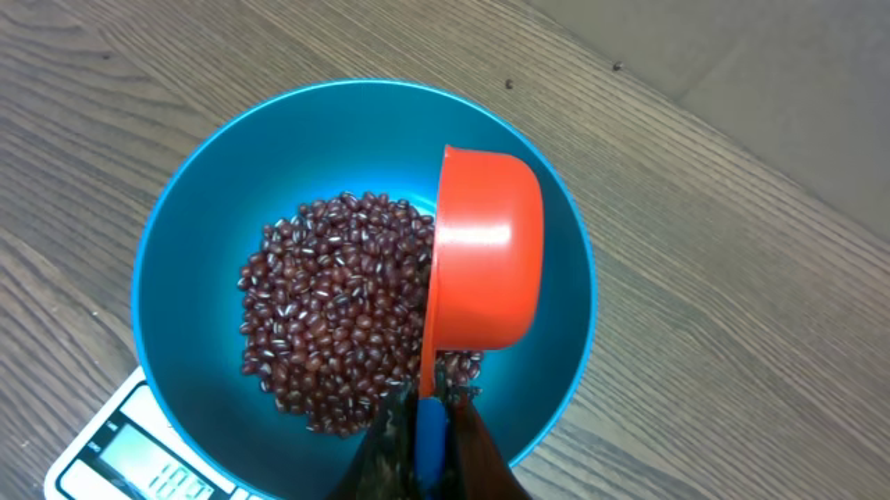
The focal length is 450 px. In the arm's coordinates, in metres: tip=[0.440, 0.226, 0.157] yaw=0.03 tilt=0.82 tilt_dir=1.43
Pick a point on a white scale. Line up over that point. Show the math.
White scale: at (128, 460)
Where the gripper would land: (387, 420)
Error right in the picture ≈ -0.118 m
Error up in the picture ≈ -0.018 m
Picture right, in the arm's axes = (cos(yaw), sin(yaw)) = (cos(0.03), sin(0.03)) = (1.000, 0.030)
Picture up, in the arm's axes = (-sin(yaw), cos(yaw)) = (-0.030, 1.000)
Move = error right · picture right + error up · picture up = -0.118 · (1.000, 0.030) + (-0.018) · (-0.030, 1.000) = (-0.117, -0.022) m
Target = tip + move = (0.440, 0.226) + (-0.117, -0.022) = (0.323, 0.204) m
Length of the move = √((-0.117)² + (-0.022)²) = 0.119 m
Lined up already (within 0.02 m)? 0.119 ≥ 0.02, so no
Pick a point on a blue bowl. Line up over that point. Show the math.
Blue bowl: at (353, 134)
Where the gripper would land: (387, 420)
Error right in the picture ≈ -0.027 m
Error up in the picture ≈ 0.126 m
Picture right, in the arm's axes = (cos(yaw), sin(yaw)) = (cos(0.03), sin(0.03)) = (1.000, 0.030)
Picture up, in the arm's axes = (-sin(yaw), cos(yaw)) = (-0.030, 1.000)
Move = error right · picture right + error up · picture up = -0.027 · (1.000, 0.030) + 0.126 · (-0.030, 1.000) = (-0.031, 0.125) m
Target = tip + move = (0.440, 0.226) + (-0.031, 0.125) = (0.409, 0.351) m
Length of the move = √((-0.031)² + 0.125²) = 0.129 m
Lined up already (within 0.02 m)? 0.129 ≥ 0.02, so no
